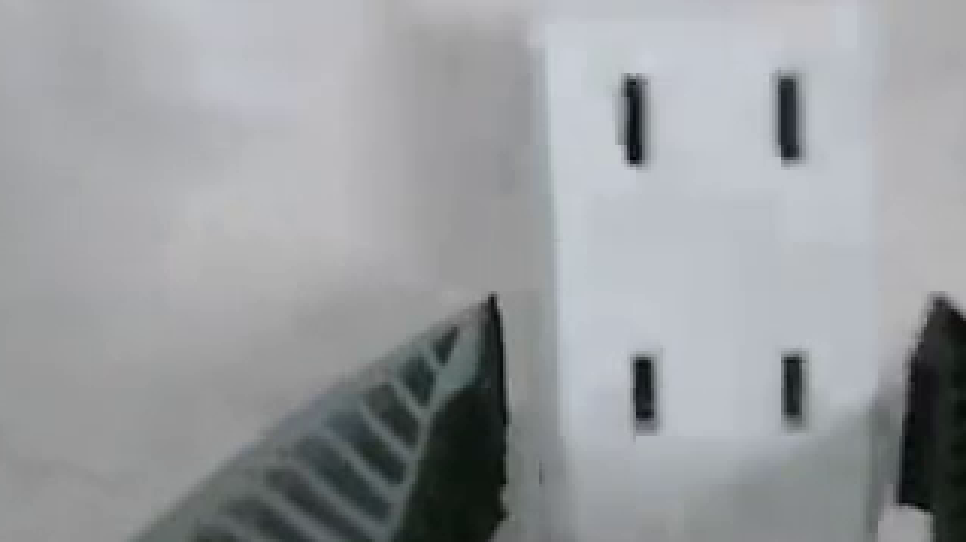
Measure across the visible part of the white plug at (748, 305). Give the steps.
Physical size: about 2.8 cm
Edges: (547, 316), (876, 299)
Apparent size = sqrt((876 - 547)^2 + (316 - 299)^2) = 329 px
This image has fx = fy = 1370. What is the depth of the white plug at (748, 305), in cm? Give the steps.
Depth = focal length * physical size / apparent size = 1370 * 2.8 / 329 = 11.7 cm
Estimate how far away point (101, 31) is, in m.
0.132
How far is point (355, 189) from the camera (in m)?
0.132
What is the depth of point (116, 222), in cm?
13.7
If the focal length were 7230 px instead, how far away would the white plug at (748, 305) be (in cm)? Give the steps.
Depth = focal length * physical size / apparent size = 7230 * 2.8 / 329 = 61.5 cm
